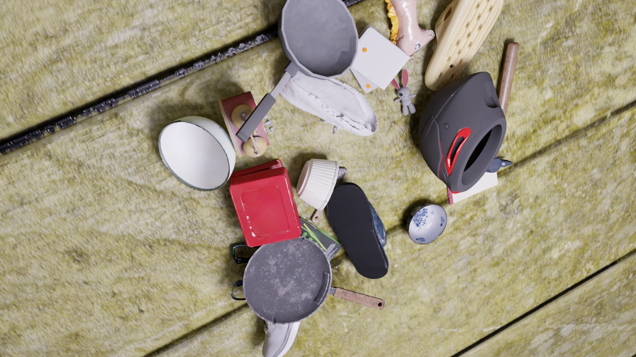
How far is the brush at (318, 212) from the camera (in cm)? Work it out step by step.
Opposite edges: (344, 167), (312, 222)
Physical size across the line of sight ~ 15.0 cm
Size in the image = sqrt((344 - 312)**2 + (222 - 167)**2) = 64 px
Focal length ~ 460 px
Distance = focal length * physical size / size in the image = 460 * 15.0 / 64 = 107.8 cm
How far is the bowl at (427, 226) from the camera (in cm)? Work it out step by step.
Opposite edges: (427, 204), (427, 243)
Physical size across the line of sight ~ 10.3 cm
Size in the image = 243 - 204 = 39 px
Distance = focal length * physical size / size in the image = 460 * 10.3 / 39 = 121.5 cm
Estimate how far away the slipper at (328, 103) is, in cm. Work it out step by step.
Opposite edges: (292, 77), (374, 133)
Physical size across the line of sight ~ 20.8 cm
Size in the image = sqrt((374 - 292)**2 + (133 - 77)**2) = 99 px
Distance = focal length * physical size / size in the image = 460 * 20.8 / 99 = 96.6 cm
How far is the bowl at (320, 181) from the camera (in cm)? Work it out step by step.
Opposite edges: (333, 160), (315, 209)
Physical size across the line of sight ~ 11.3 cm
Size in the image = sqrt((333 - 315)**2 + (209 - 160)**2) = 52 px
Distance = focal length * physical size / size in the image = 460 * 11.3 / 52 = 100.0 cm
